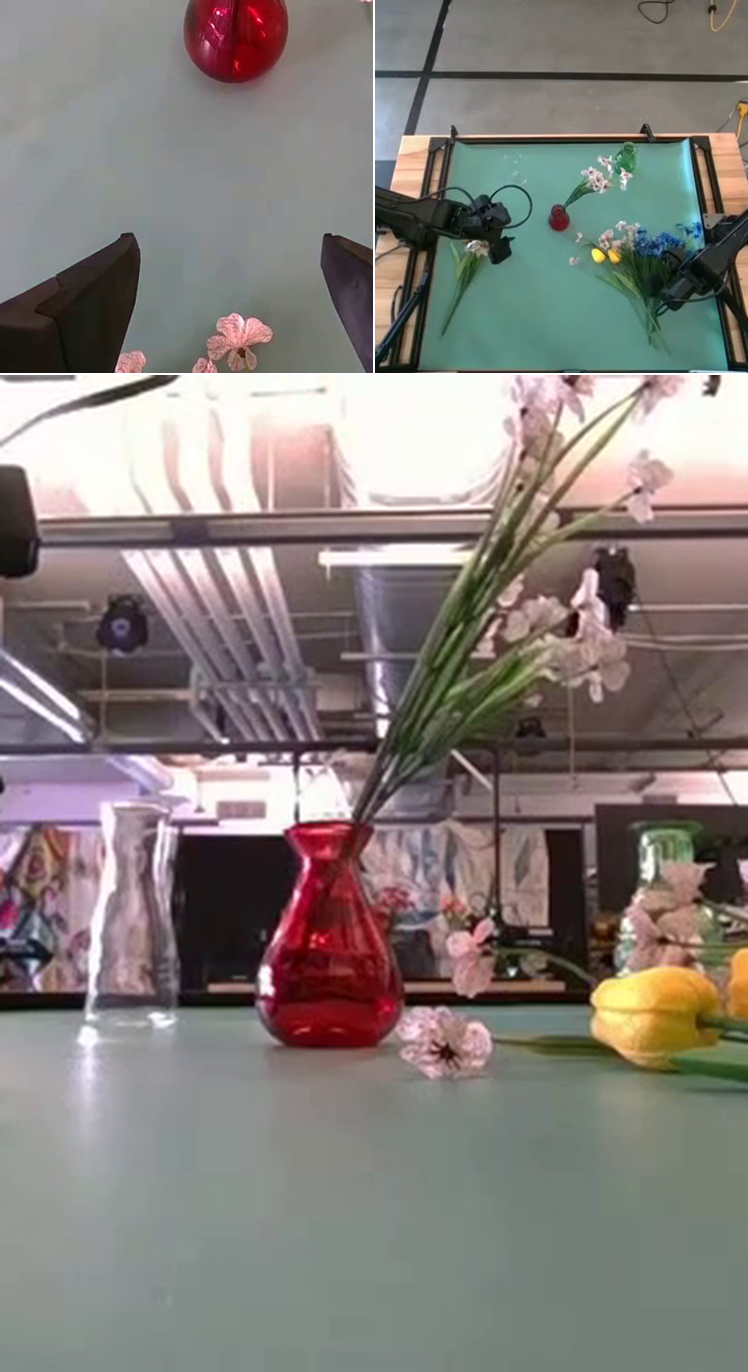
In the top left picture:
**What lateral correction lines the TCP up with the red vase at (235, 37), in m? Roughly is fine. Digits only. Use signs: + is right.**
+0.01

**How far must I push the gripper forward so the fingertips line up with the red vase at (235, 37), in m? Roughly is fine. Digits only.**
0.13

**Gripper vs the red vase at (235, 37) in the camera picture: move up or move down to point straight at it?**
up

